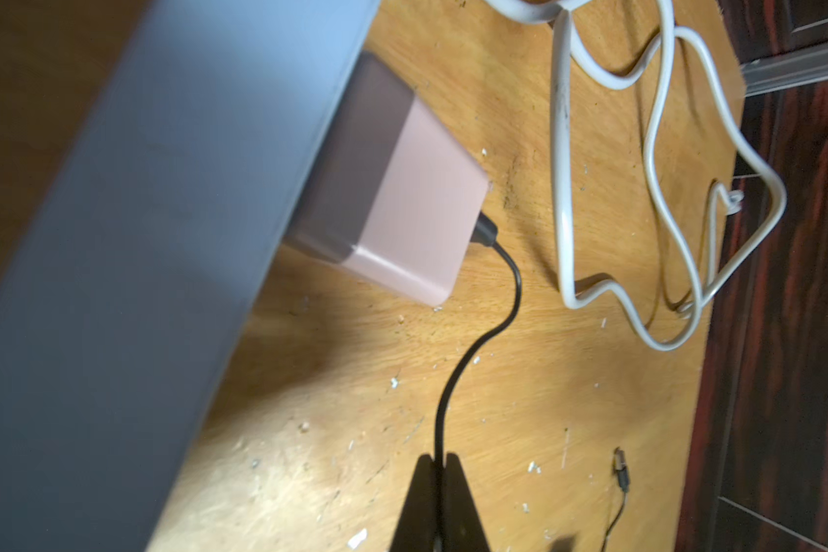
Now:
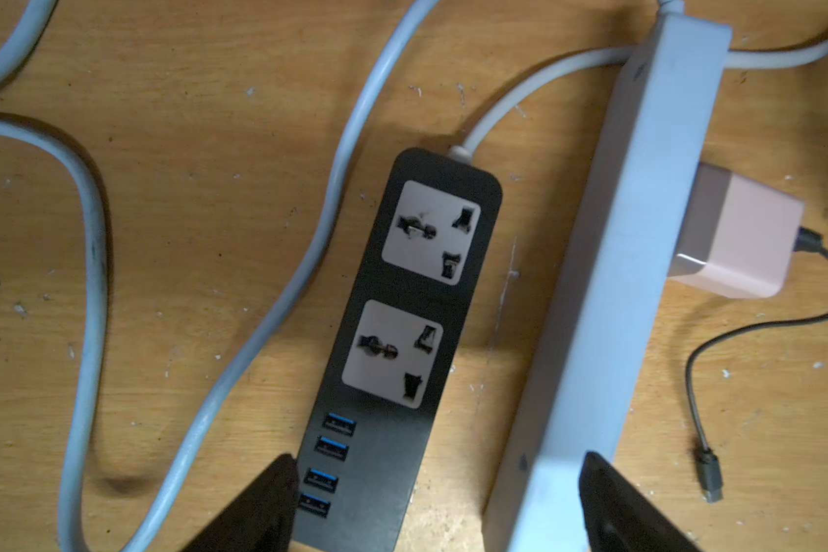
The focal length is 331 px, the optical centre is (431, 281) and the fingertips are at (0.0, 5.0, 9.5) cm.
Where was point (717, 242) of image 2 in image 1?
[375, 212]
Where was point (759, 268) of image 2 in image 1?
[429, 263]
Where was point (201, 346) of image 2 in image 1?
out of view
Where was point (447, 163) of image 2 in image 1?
out of view
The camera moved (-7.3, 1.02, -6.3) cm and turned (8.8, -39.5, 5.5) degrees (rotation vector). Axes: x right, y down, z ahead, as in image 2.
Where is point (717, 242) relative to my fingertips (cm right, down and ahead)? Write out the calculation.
Match in image 1: (375, 212)
Lens distortion: small
With the camera's turn undone = (375, 212) rotated by (-8.8, 39.5, -5.5) degrees = (615, 254)
Disparity in x = 615 − 717 = -102 px
Pixels from centre = 615 − 431 = 184 px
Depth = (focal length × move right − pixels from centre × move ahead) / disparity = (331 × (-7.3) − 184 × (-6.3)) / (-102) = (-2416.3 − (-1159.2)) / (-102) = -1257.1 / (-102) = 12.3 cm
Right of the camera = (x − centre x) × depth / focal length = (717 − 431) × 12.3 / 331 = 10.6 cm
Down from the camera = (y − centre y) × depth / focal length = (242 − 281) × 12.3 / 331 = -1.4 cm
Offset = (right, down, depth) − fingertips = (10.6, -1.4, 12.3) − (0.0, 5.0, 9.5) = (10.6, -6.4, 2.8) cm
Between the fingers? no
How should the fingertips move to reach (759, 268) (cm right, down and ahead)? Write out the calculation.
Match in image 1: (429, 263)
Lens distortion: small
With the camera's turn undone = (429, 263) rotated by (-8.8, 39.5, -5.5) degrees = (702, 305)
Disparity in x = 702 − 759 = -57 px
Pixels from centre = 702 − 431 = 271 px
Depth = (focal length × move right − pixels from centre × move ahead) / disparity = (331 × (-7.3) − 271 × (-6.3)) / (-57) = (-2416.3 − (-1707.3)) / (-57) = -709 / (-57) = 12.4 cm
Right of the camera = (x − centre x) × depth / focal length = (759 − 431) × 12.4 / 331 = 12.3 cm
Down from the camera = (y − centre y) × depth / focal length = (268 − 281) × 12.4 / 331 = -0.5 cm
Offset = (right, down, depth) − fingertips = (12.3, -0.5, 12.4) − (0.0, 5.0, 9.5) = (12.3, -5.5, 2.9) cm
Between the fingers? no
